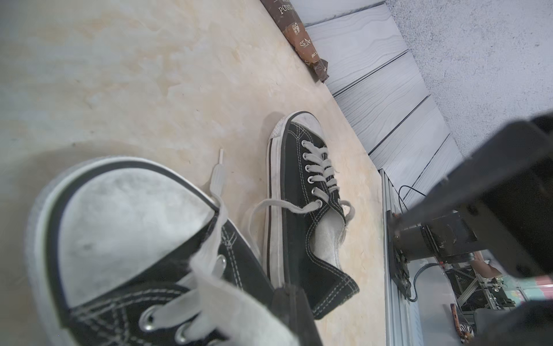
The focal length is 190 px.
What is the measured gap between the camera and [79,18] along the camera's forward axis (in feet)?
0.452

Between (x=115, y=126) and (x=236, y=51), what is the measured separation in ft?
0.686

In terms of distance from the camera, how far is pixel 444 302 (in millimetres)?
589

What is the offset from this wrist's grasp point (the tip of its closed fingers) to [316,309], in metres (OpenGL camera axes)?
(0.026, -0.042, -0.056)

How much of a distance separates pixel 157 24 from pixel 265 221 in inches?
8.22

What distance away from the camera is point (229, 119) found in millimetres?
211

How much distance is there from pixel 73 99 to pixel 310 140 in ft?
0.689

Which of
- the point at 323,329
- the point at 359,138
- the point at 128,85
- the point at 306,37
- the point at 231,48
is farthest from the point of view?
the point at 359,138

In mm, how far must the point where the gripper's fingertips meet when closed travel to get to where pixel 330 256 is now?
101

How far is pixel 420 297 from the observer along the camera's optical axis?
0.443 metres

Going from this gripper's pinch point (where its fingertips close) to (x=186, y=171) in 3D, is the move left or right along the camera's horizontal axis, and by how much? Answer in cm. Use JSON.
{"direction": "left", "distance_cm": 7.6}

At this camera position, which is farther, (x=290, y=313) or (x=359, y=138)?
(x=359, y=138)

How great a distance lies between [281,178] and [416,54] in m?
0.568

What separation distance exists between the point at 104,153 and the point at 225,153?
8.8 centimetres

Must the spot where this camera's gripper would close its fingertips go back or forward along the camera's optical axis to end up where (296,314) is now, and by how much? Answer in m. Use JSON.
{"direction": "back", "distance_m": 0.024}

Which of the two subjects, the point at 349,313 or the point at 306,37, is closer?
the point at 349,313

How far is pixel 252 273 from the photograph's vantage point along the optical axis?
140 mm

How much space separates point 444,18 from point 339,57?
24.6cm

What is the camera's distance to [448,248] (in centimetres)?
36.0

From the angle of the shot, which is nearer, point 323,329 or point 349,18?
point 323,329

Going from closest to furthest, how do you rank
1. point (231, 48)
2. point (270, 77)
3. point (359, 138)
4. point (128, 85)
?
point (128, 85) → point (231, 48) → point (270, 77) → point (359, 138)

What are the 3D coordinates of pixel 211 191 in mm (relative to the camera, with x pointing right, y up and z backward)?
(-56, -7, -152)

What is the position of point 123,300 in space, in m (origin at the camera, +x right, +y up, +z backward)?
(-0.071, -0.048, -0.085)

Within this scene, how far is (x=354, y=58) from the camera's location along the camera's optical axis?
0.563 meters

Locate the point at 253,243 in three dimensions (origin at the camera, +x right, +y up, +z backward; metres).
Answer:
(-0.026, -0.051, -0.173)

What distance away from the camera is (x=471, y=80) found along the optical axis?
497 millimetres

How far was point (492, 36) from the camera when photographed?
45.1 centimetres
